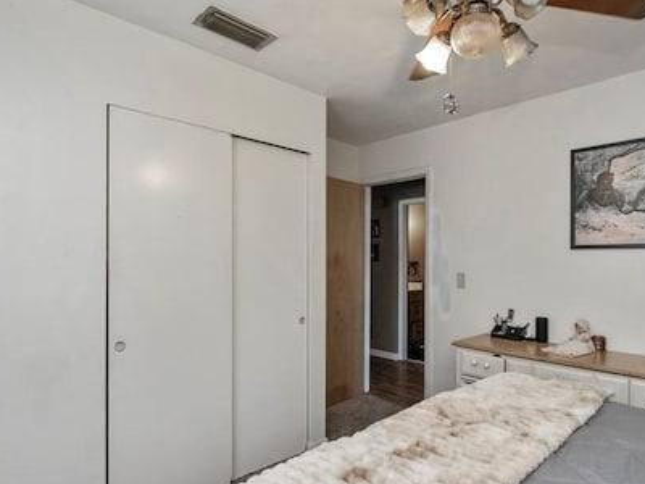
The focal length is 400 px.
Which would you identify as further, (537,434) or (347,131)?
(347,131)

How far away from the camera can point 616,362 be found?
204cm

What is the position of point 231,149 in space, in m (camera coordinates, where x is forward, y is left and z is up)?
(2.48, 0.51, 0.54)

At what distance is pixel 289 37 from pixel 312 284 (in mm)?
1518

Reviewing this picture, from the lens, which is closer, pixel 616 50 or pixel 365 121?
pixel 616 50

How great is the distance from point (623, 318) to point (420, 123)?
214 cm

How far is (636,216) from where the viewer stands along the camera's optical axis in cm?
222

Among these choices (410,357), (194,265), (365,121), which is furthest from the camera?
(410,357)

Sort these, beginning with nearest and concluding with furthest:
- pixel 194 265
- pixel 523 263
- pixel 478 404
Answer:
1. pixel 478 404
2. pixel 194 265
3. pixel 523 263

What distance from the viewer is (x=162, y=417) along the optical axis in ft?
7.03

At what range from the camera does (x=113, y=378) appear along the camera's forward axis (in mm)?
2022

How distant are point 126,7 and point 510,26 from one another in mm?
1714

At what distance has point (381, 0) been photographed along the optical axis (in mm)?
1798

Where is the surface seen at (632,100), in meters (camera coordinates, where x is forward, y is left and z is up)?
(2.29, -1.94, 0.88)

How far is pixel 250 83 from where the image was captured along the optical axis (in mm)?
2566

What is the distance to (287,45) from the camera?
2257 millimetres

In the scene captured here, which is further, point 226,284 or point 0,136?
point 226,284

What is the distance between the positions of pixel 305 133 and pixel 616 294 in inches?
90.8

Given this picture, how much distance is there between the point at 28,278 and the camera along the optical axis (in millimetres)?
1849

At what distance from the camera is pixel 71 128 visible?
1.99 metres

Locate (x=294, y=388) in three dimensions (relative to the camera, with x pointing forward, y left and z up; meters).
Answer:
(2.71, 0.17, -1.01)

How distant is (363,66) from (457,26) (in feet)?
4.18

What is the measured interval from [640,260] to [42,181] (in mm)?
3177
